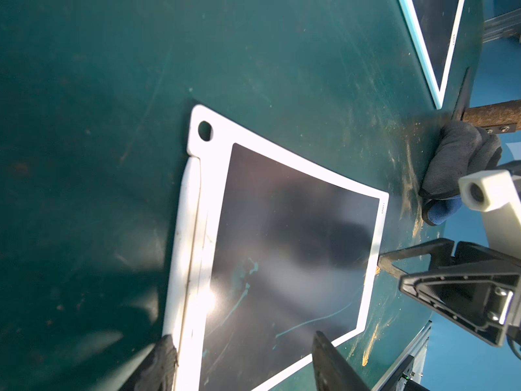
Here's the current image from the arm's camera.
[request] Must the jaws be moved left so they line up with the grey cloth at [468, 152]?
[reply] no
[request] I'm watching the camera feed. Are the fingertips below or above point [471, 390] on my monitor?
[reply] In the image, the fingertips are above point [471, 390].
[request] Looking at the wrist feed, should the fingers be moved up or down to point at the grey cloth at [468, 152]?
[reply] Up from the camera's view.
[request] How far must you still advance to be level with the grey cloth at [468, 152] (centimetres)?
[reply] It's 26.6 cm.
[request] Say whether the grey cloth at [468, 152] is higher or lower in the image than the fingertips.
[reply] In the image, the grey cloth at [468, 152] appears higher than the fingertips.
